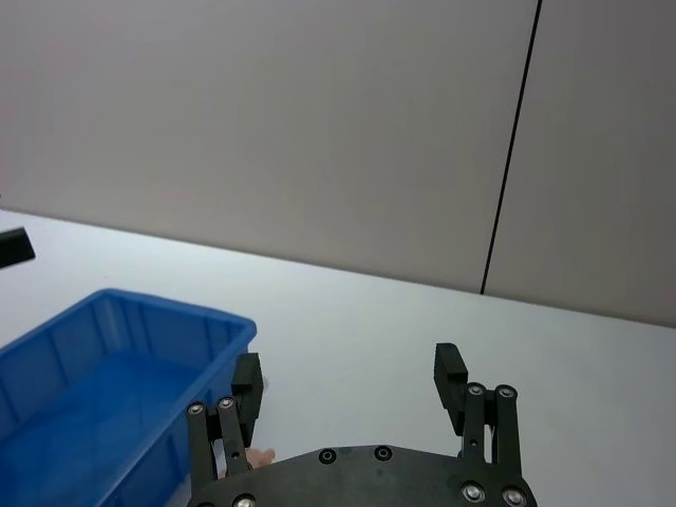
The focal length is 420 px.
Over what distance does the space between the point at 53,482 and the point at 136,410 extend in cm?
7.6

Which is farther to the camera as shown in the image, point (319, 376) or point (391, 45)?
point (391, 45)

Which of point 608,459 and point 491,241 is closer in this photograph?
point 608,459

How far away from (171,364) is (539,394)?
37.0 centimetres

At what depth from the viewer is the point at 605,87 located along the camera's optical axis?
1.463 feet

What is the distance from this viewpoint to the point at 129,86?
0.619m

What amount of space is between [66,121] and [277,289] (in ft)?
1.530

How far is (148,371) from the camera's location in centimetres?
41.1

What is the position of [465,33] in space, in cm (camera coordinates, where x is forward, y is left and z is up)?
(46.7, -14.6, 25.0)

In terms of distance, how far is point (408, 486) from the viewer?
9.6 cm

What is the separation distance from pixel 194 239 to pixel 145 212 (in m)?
0.102

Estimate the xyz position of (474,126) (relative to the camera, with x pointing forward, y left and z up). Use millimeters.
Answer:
(504, -169, 155)

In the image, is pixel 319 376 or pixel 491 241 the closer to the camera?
pixel 319 376

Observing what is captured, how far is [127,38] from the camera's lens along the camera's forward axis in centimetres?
58.9

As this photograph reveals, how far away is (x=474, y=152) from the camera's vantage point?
0.516 meters

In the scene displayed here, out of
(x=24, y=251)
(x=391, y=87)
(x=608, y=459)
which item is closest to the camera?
(x=24, y=251)

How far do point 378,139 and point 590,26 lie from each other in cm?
25.5

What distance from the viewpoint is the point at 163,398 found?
380mm

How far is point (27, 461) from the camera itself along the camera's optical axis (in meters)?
0.318

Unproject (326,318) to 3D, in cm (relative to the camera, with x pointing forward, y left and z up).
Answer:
(51.2, 1.1, -7.9)

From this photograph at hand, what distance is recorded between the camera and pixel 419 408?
38.7 cm

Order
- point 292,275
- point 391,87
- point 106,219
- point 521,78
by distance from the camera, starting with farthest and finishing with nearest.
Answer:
point 106,219
point 292,275
point 391,87
point 521,78

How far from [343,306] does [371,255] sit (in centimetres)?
11.4
